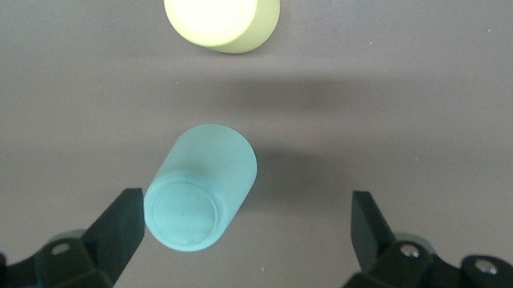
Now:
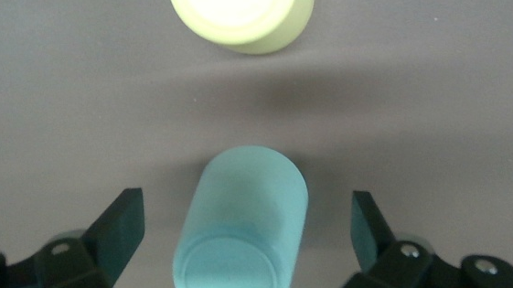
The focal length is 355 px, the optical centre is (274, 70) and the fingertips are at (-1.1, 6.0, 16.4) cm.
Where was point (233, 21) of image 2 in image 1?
[208, 30]
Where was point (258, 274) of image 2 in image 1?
[205, 214]
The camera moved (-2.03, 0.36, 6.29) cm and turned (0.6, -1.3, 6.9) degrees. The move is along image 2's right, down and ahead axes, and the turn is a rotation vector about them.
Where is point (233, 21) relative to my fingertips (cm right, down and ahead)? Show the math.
Same point in image 1: (208, 30)
Lens distortion: small
Without the rotation = (208, 30) rotated by (-0.6, 1.3, -6.9) degrees = (212, 42)
Disparity in x = 212 - 233 = -21 px
Pixels from centre = 212 - 274 = -62 px
Depth = (focal length × move right - pixels from centre × move ahead) / disparity = (355 × (-2.03) - (-62) × 6.29) / (-21) = (-720.65 - (-389.98)) / (-21) = -330.67 / (-21) = 15.7 cm
Right of the camera = (x - centre x) × depth / focal length = (233 - 274) × 15.7 / 355 = -1.8 cm
Down from the camera = (y - centre y) × depth / focal length = (21 - 70) × 15.7 / 355 = -2.2 cm
From the fingertips = (right, down, depth) - fingertips = (-1.8, -2.2, 15.7) - (-1.1, 6.0, 16.4) = (-0.7, -8.2, -0.7) cm
Would closing now pinch that exact spot? no
